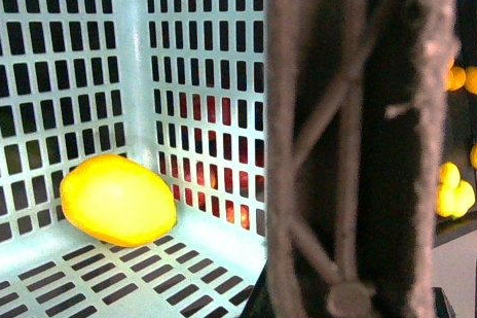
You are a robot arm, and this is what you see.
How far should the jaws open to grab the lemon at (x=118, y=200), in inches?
2.4 in.
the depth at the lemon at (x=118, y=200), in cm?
29.0 cm.
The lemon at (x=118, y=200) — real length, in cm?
8.4 cm.
